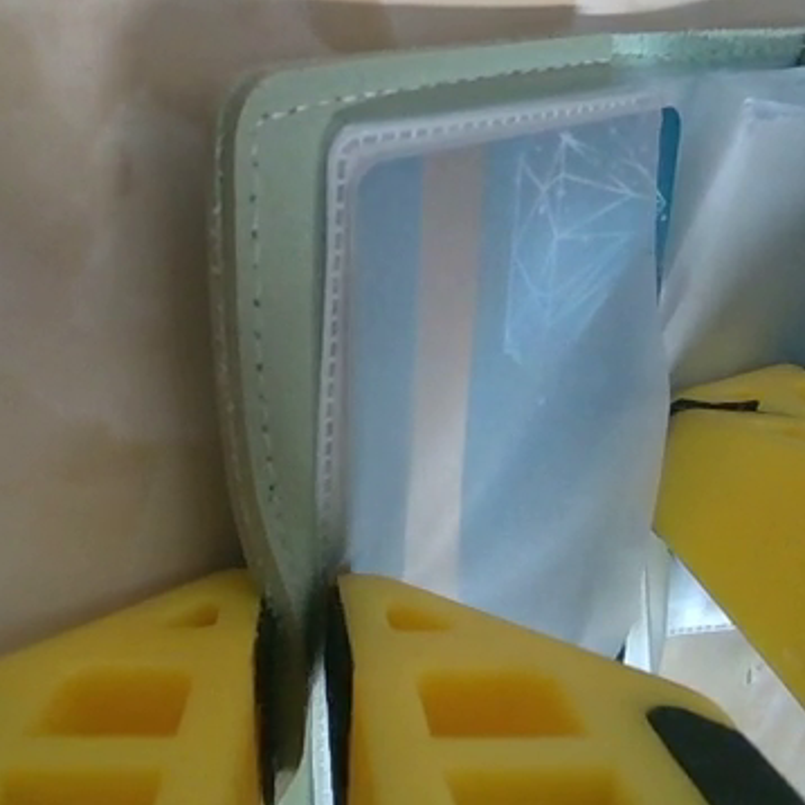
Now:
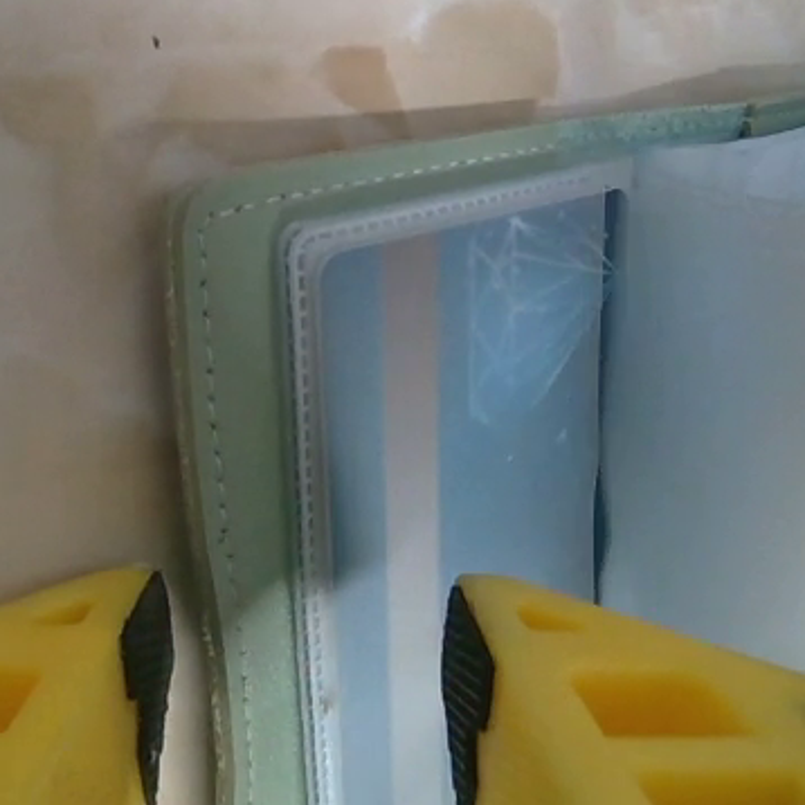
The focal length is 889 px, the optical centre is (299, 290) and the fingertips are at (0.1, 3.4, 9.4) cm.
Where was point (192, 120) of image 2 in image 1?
[156, 68]
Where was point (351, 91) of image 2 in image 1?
[341, 33]
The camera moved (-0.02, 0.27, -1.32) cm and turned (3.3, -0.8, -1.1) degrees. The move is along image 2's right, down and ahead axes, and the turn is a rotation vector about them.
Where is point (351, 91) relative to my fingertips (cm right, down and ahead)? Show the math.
In image 1: (341, 33)
Lens distortion: small
Corrected for the turn = (341, 33) rotated by (-3.3, 0.8, 1.1) degrees = (357, 88)
Parallax in x = 357 - 351 = 6 px, too small to triangulate
Estimated depth ~ 9.9 cm
Right of the camera = (x - centre x) * depth / focal length = (351 - 299) * 9.9 / 889 = 0.6 cm
Down from the camera = (y - centre y) * depth / focal length = (91 - 290) * 9.9 / 889 = -2.2 cm
Offset = (right, down, depth) - fingertips = (0.6, -2.2, 9.9) - (0.1, 3.4, 9.4) = (0.5, -5.6, 0.5) cm
Is that point where the fingertips would close? no
